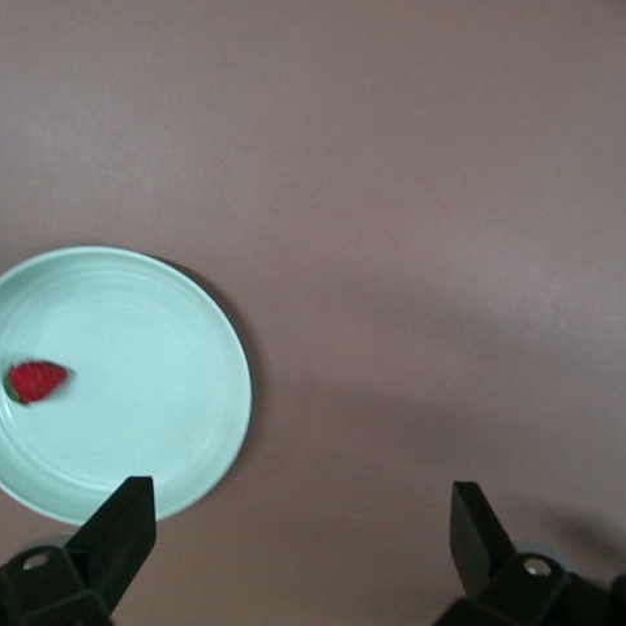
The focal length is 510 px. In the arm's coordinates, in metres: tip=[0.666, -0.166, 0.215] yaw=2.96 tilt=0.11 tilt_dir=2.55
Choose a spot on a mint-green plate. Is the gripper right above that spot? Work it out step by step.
Mint-green plate: at (153, 403)
Where the gripper would land: (291, 364)
Offset right in the image: about -0.101 m
Offset up in the image: about -0.025 m
Image right, in the arm's axes = (cos(yaw), sin(yaw)) = (cos(2.96), sin(2.96)) = (-0.984, 0.181)
Image up, in the arm's axes = (-sin(yaw), cos(yaw)) = (-0.181, -0.984)
Move = offset right * image right + offset up * image up = -0.101 * (-0.984, 0.181) + (-0.025) * (-0.181, -0.984) = (0.104, 0.006) m
Target = tip + move = (0.666, -0.166) + (0.104, 0.006) = (0.770, -0.160) m
Length of the move = sqrt(0.104^2 + 0.006^2) = 0.104 m
Lined up (within 0.02 m)? 0.104 >= 0.02, so no
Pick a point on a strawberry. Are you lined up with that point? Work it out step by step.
Strawberry: at (31, 381)
Where the gripper would land: (291, 364)
Offset right in the image: about -0.175 m
Offset up in the image: about -0.001 m
Image right, in the arm's axes = (cos(yaw), sin(yaw)) = (cos(2.96), sin(2.96)) = (-0.984, 0.181)
Image up, in the arm's axes = (-sin(yaw), cos(yaw)) = (-0.181, -0.984)
Move = offset right * image right + offset up * image up = -0.175 * (-0.984, 0.181) + (-0.001) * (-0.181, -0.984) = (0.172, -0.031) m
Target = tip + move = (0.666, -0.166) + (0.172, -0.031) = (0.838, -0.197) m
Length of the move = sqrt(0.172^2 + (-0.031)^2) = 0.175 m
Lined up (within 0.02 m)? 0.175 >= 0.02, so no
